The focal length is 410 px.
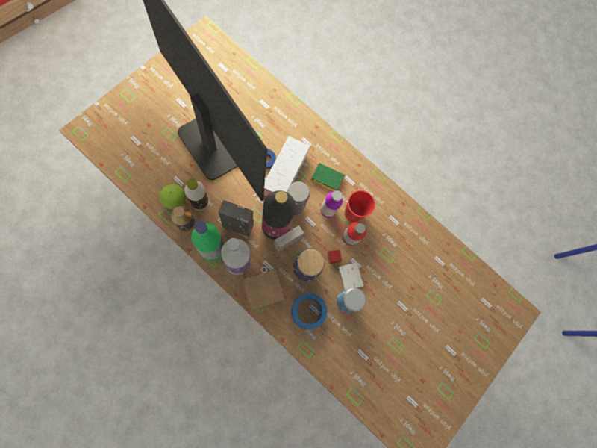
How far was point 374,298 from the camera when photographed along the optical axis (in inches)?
51.44

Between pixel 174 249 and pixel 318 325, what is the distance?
957 millimetres

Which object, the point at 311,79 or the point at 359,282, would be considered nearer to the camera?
the point at 359,282

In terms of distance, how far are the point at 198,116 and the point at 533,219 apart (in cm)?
182.2

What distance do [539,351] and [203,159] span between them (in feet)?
5.91

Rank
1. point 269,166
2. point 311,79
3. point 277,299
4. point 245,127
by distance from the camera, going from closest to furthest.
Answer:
1. point 245,127
2. point 277,299
3. point 269,166
4. point 311,79

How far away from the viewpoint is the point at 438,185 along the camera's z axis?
6.992 ft

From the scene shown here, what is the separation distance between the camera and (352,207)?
1.37 m

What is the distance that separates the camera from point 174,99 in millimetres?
1402

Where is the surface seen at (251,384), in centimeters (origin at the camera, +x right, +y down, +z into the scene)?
(-20.5, 70.6, 180.1)

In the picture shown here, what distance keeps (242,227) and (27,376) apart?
1259mm

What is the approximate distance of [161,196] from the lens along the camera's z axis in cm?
125.5

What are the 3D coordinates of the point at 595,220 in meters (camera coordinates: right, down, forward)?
(1.574, -0.018, 2.177)

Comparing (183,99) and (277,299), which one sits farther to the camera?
(183,99)

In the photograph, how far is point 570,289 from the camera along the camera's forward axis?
6.783ft

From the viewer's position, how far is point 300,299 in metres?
1.23

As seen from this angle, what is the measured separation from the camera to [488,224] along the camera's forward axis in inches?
82.96

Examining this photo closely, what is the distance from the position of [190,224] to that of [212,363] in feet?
2.71

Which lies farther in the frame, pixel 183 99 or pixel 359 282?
pixel 183 99

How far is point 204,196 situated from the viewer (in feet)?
4.04

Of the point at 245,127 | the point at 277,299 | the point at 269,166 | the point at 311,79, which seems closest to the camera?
the point at 245,127

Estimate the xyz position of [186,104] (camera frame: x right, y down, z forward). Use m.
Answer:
(-0.381, -0.409, 1.402)

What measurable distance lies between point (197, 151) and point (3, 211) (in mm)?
1149
